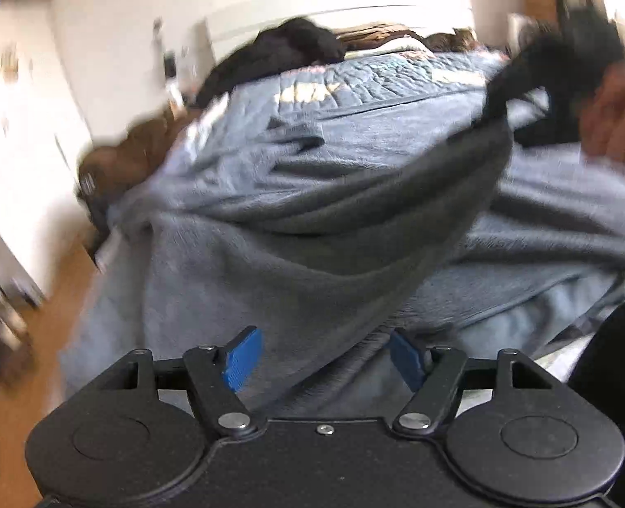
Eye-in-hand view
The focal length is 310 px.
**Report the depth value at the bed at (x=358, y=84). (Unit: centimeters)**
Close to 85.6 cm.

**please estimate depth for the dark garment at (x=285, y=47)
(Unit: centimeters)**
It's about 126.7 cm away.

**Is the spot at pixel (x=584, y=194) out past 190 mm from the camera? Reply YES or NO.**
YES

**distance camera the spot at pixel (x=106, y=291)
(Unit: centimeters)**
That's 32.4 cm.

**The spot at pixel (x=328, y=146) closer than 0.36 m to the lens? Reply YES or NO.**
NO

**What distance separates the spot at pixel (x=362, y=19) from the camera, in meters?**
Roughly 1.428 m from the viewpoint.

